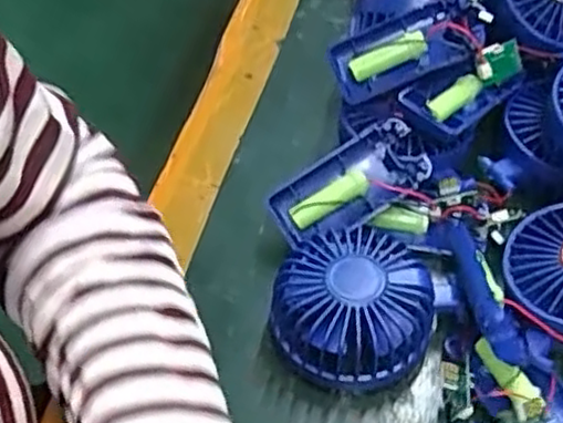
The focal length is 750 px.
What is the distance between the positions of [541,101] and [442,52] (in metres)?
0.077

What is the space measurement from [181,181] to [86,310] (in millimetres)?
205

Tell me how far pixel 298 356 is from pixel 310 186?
4.15 inches

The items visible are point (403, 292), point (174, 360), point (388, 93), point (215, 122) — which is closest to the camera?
point (174, 360)

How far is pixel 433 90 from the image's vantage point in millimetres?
460

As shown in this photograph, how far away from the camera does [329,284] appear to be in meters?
0.378

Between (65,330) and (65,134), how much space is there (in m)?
0.090

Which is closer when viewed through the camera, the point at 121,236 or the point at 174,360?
the point at 174,360

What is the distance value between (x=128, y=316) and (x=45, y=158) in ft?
0.269

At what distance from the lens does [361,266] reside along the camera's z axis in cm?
38.7

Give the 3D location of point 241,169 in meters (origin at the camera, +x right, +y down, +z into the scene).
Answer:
(-0.026, -0.027, 0.509)

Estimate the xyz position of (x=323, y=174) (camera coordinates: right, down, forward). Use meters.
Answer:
(0.025, -0.022, 0.440)

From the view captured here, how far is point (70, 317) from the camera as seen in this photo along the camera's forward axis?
0.991 feet

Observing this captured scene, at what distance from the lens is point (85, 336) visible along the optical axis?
0.295m

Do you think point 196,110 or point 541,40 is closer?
point 541,40

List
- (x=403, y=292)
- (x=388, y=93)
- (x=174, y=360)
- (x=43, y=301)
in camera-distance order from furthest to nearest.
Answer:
1. (x=388, y=93)
2. (x=403, y=292)
3. (x=43, y=301)
4. (x=174, y=360)

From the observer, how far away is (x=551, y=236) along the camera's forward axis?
0.400 m

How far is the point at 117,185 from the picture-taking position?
1.175 feet

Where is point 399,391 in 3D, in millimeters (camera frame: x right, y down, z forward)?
(62, 95, 386)

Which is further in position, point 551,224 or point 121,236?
point 551,224

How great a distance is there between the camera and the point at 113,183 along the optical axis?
14.01 inches

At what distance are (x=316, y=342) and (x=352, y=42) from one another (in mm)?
202

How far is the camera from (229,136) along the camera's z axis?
518mm
